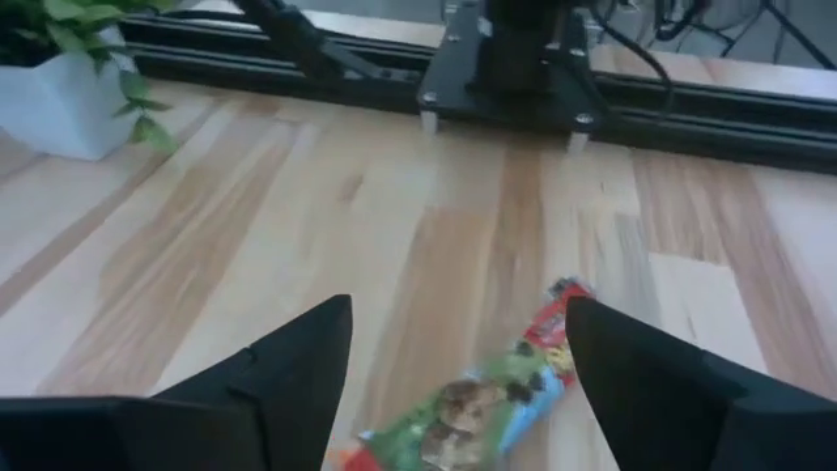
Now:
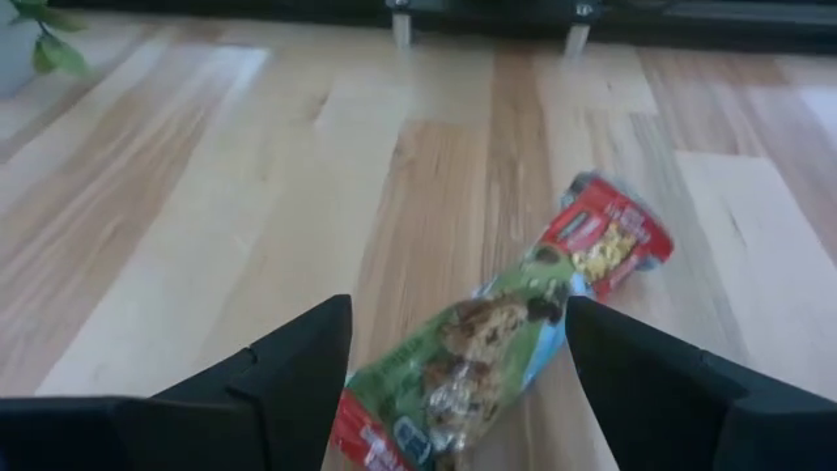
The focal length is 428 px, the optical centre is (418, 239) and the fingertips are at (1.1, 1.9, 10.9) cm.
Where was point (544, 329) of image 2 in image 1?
[518, 408]
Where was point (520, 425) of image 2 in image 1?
out of view
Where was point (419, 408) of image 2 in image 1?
[415, 466]
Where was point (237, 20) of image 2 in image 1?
[291, 98]
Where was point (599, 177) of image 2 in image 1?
[576, 280]
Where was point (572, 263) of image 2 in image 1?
[544, 357]
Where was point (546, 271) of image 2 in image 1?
[523, 362]
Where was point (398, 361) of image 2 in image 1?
[404, 427]
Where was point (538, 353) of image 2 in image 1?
[512, 429]
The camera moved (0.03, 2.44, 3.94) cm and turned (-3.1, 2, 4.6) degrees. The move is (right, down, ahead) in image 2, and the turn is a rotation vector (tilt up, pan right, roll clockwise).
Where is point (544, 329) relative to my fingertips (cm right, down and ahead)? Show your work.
In image 1: (518, 408)
Lens distortion: small
Corrected for the turn = (518, 408) rotated by (3.1, -2, -4.6) degrees = (513, 373)
Parallax in y = 373 - 329 = 44 px
Pixels from centre = 373 - 239 = 134 px
Depth = (focal length × move down - pixels from centre × move ahead) / parallax = (428 × 2.44 - 134 × 3.94) / 44 = (1044.32 - 527.96) / 44 = 516.36 / 44 = 11.7 cm
Right of the camera = (x - centre x) × depth / focal length = (544 - 418) × 11.7 / 428 = 3.4 cm
Down from the camera = (y - centre y) × depth / focal length = (329 - 239) × 11.7 / 428 = 2.5 cm
From the fingertips = (right, down, depth) - fingertips = (3.4, 2.5, 11.7) - (1.1, 1.9, 10.9) = (2.3, 0.6, 0.8) cm
Between the fingers? maybe
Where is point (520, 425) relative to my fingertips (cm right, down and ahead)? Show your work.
In image 1: out of view, so can't triangulate
Depth ≈ 11.4 cm
Right of the camera = (x - centre x) × depth / focal length = (520 - 418) × 11.4 / 428 = 2.7 cm
Down from the camera = (y - centre y) × depth / focal length = (425 - 239) × 11.4 / 428 = 5.0 cm
From the fingertips = (right, down, depth) - fingertips = (2.7, 5.0, 11.4) - (1.1, 1.9, 10.9) = (1.6, 3.1, 0.5) cm
Between the fingers? no
